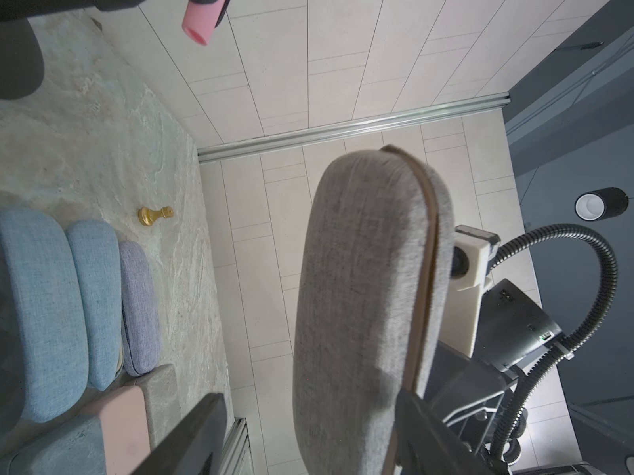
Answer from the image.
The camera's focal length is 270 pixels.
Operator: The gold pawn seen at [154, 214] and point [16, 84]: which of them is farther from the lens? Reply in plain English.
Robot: Between the gold pawn seen at [154, 214] and point [16, 84], the more distant from the lens is the gold pawn seen at [154, 214].
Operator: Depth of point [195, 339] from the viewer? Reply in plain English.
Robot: The distance from the camera to point [195, 339] is 0.499 metres.
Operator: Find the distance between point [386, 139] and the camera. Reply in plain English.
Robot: In camera coordinates, point [386, 139] has a depth of 0.808 metres.
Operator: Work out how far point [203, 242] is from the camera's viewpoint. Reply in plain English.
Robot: The camera sees point [203, 242] at a depth of 0.614 metres.
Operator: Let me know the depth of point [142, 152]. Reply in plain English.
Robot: Point [142, 152] sits 0.434 metres from the camera.
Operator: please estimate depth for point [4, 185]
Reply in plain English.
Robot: The distance between the lens and point [4, 185] is 0.217 metres.
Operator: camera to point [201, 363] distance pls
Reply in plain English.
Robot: Measured from the camera, point [201, 363] is 0.501 metres away.
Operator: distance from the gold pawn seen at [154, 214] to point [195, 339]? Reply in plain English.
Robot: The straight-line distance between the gold pawn seen at [154, 214] and point [195, 339] is 0.233 metres.
